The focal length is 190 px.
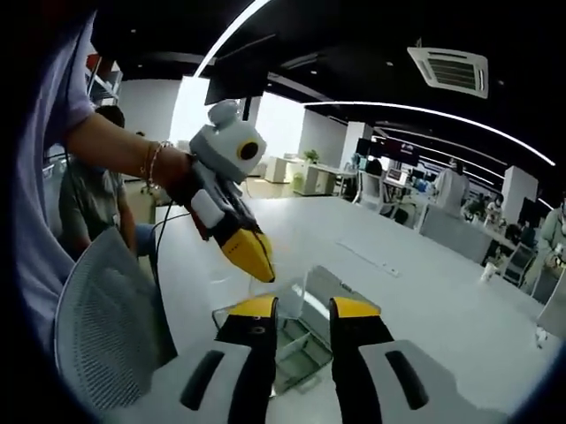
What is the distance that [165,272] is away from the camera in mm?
340

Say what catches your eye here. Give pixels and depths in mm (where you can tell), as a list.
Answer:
- fixture [297,344]: 231 mm
- divider [234,295]: 342 mm
- grey mesh chair [107,336]

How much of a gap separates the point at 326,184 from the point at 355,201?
2126mm

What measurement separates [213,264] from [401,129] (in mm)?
6200

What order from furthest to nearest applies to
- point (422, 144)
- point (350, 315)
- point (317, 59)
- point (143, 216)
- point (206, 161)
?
point (422, 144), point (317, 59), point (143, 216), point (206, 161), point (350, 315)

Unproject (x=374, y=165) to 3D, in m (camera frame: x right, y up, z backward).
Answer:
(0.962, 0.602, -2.098)

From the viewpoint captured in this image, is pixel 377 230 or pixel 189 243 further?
pixel 377 230

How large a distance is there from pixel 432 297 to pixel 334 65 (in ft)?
12.956

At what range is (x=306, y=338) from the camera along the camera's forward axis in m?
0.240

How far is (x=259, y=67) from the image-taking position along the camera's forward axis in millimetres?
659

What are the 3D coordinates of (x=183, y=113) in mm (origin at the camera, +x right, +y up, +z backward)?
(-2372, 2132, -2973)

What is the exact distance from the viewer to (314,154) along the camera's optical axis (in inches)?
184.40

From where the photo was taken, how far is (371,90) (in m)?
3.241

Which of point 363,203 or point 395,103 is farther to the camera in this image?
point 395,103

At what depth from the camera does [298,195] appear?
4199mm

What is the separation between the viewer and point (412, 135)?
4.885 meters

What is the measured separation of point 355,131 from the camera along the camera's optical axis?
5.647 metres

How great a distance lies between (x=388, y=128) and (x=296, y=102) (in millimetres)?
3118
